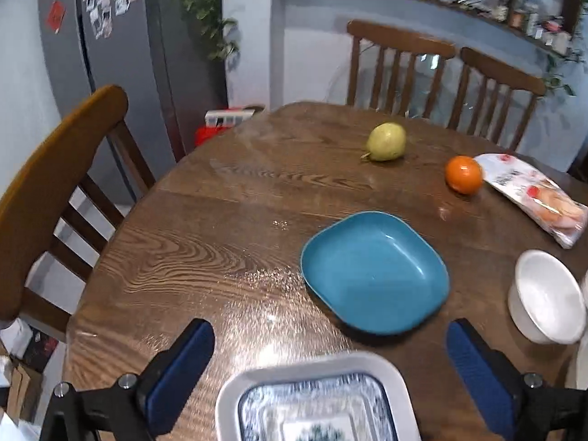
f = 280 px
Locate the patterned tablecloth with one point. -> This image doesn't seem to have a patterned tablecloth in it.
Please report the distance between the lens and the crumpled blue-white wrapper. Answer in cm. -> I can't spot any crumpled blue-white wrapper.
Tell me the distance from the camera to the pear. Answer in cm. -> 39.5cm
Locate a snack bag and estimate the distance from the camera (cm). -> (536, 197), 36.2cm
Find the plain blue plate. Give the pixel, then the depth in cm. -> (373, 272), 28.5cm
